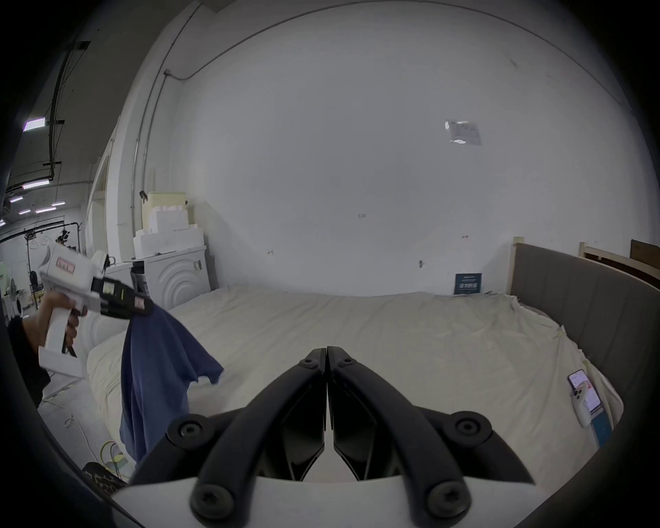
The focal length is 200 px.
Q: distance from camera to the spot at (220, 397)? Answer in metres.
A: ~0.385 metres
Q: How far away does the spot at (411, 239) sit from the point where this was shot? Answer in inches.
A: ~41.2 inches
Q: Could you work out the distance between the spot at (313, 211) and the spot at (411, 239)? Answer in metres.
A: ~0.611 metres
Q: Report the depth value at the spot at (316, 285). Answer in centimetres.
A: ~127.6 centimetres
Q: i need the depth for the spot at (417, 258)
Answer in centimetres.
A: ~105.6 centimetres
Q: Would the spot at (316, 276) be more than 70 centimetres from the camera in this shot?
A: yes
